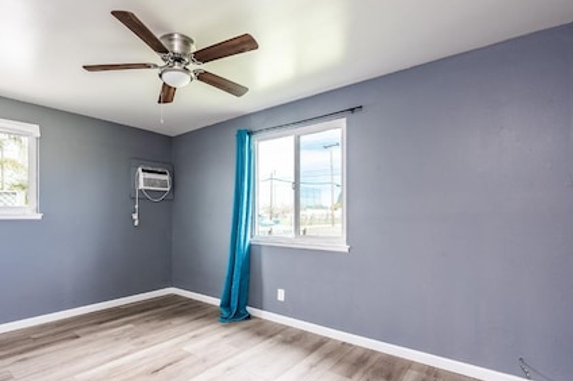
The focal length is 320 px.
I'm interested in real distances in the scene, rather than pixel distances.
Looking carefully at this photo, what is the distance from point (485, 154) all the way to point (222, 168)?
8.81 ft

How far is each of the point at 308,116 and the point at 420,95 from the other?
39.9 inches

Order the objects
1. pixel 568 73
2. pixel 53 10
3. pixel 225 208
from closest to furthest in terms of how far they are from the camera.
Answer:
pixel 53 10, pixel 568 73, pixel 225 208

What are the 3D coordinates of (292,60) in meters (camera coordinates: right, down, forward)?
(0.00, -1.01, 2.68)

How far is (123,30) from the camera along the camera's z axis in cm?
204

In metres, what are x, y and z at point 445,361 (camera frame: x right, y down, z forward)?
(1.18, 1.34, 2.62)

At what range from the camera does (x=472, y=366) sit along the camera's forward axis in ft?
8.30

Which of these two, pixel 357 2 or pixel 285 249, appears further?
pixel 285 249

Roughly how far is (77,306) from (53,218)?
1067mm

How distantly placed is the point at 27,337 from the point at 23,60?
97.7 inches

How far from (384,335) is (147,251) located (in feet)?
10.1

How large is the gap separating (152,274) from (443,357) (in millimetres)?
3452

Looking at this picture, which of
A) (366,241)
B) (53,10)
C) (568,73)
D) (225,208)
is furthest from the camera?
(225,208)

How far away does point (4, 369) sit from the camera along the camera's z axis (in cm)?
197

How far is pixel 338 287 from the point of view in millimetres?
3132

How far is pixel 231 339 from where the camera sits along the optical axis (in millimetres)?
2874

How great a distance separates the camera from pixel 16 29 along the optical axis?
1.90m

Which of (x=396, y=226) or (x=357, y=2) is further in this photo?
(x=396, y=226)

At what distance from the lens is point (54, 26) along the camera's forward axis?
1927 millimetres

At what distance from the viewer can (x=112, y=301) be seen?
3610mm

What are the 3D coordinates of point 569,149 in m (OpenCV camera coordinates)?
(1.72, -0.23, 2.43)

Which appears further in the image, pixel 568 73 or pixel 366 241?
pixel 366 241

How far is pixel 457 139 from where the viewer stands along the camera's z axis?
2.75 meters
